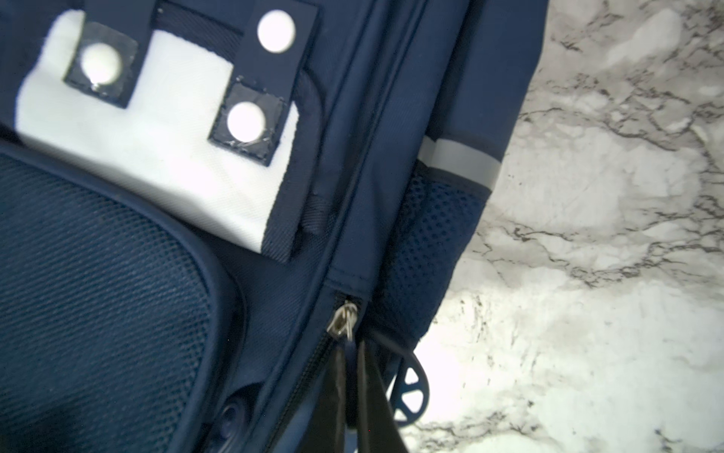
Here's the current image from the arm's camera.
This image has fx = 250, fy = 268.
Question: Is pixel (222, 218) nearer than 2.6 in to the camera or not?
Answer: no

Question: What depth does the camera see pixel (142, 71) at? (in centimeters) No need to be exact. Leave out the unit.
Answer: 10

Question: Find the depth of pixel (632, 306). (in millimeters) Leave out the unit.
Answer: 136

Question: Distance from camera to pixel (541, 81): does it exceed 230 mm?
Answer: no

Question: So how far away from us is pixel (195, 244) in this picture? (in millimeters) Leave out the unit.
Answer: 90

